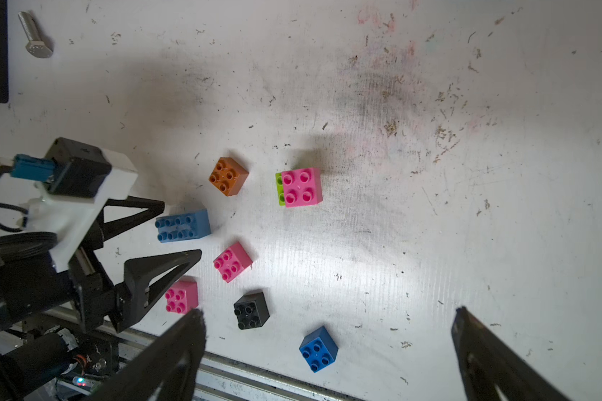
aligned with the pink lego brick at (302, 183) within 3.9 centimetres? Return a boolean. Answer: True
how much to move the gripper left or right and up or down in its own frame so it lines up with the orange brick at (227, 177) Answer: 11.9 centimetres to the left and 2.6 centimetres down.
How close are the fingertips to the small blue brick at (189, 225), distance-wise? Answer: 26.7 centimetres.
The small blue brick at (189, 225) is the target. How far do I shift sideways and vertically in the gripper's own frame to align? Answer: 17.5 centimetres to the left and 8.4 centimetres down.
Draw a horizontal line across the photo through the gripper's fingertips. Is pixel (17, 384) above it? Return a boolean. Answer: False.
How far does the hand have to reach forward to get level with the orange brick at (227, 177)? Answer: 19.1 centimetres.
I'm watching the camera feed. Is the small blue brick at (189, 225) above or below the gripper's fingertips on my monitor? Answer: Above.
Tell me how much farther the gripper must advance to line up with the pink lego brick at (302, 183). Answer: 13.4 centimetres.
